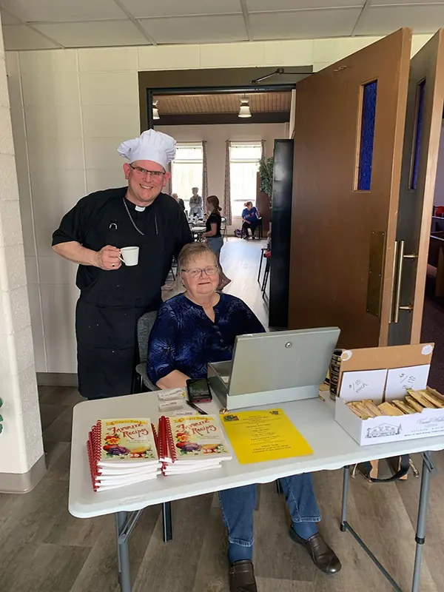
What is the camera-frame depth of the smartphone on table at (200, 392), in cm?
162.6
